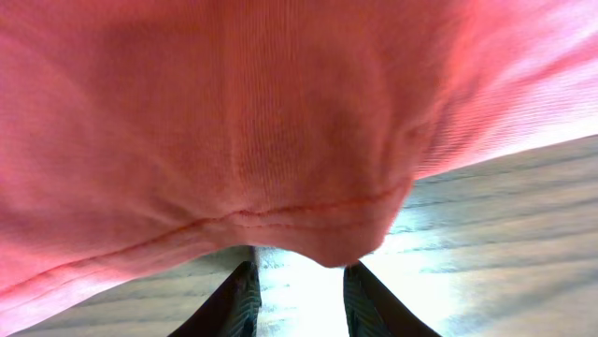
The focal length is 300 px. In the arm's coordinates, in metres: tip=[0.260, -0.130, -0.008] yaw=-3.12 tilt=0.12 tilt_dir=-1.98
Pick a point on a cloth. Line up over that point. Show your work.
Cloth: at (219, 124)
Where the gripper would land: (297, 266)
Gap right in the image ≈ -0.021 m
Gap up in the image ≈ 0.048 m
Image right, in the arm's axes = (cos(yaw), sin(yaw)) = (cos(-3.12), sin(-3.12)) = (-1.000, -0.022)
Image up, in the arm's axes = (-sin(yaw), cos(yaw)) = (0.022, -1.000)
Move = gap right × image right + gap up × image up = -0.021 × (-1.000, -0.022) + 0.048 × (0.022, -1.000) = (0.022, -0.048) m
Goal = tip + move = (0.260, -0.130) + (0.022, -0.048) = (0.282, -0.178) m
Distance to move = √(0.022² + (-0.048)²) = 0.053 m
Lined up before moving (within 0.02 m)? 0.053 ≥ 0.02, so no
